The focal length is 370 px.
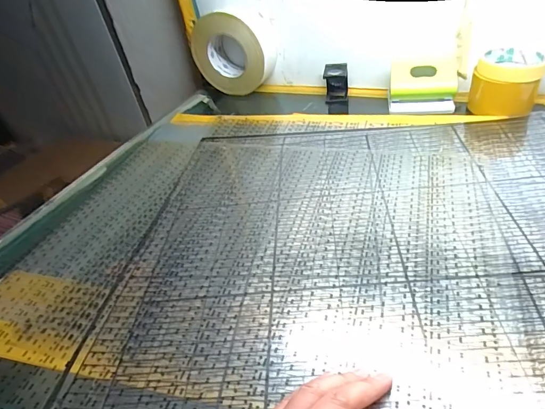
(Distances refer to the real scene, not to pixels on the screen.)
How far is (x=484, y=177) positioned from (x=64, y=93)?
1.210m

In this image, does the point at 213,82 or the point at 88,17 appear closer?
the point at 213,82

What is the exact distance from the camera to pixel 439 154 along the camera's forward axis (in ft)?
1.530

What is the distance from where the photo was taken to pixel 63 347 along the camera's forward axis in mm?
334

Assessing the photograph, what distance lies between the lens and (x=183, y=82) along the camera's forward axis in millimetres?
1060

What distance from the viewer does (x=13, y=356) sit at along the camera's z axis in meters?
0.336

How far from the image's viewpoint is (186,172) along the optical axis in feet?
1.751

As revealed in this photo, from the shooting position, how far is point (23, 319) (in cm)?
36.6

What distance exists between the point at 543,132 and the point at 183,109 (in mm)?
595

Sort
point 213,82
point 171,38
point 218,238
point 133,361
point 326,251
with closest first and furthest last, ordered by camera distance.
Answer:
1. point 133,361
2. point 326,251
3. point 218,238
4. point 213,82
5. point 171,38

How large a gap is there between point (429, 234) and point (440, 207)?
47 millimetres

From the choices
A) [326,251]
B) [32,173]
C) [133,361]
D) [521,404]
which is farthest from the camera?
[32,173]

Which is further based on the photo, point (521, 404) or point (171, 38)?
point (171, 38)

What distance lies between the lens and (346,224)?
15.40 inches

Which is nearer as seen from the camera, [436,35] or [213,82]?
[436,35]

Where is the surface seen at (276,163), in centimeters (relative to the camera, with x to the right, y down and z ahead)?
(0.8, -5.5, 51.4)

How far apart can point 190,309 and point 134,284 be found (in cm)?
7.3

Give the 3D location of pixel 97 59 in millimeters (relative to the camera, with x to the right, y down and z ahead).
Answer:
(-492, -411, 1123)

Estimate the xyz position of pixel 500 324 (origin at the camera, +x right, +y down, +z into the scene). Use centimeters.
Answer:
(17.8, 9.4, 27.2)

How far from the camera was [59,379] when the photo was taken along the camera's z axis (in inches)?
12.20

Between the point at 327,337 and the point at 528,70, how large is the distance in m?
0.487

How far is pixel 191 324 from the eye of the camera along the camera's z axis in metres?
0.326

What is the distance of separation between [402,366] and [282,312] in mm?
105
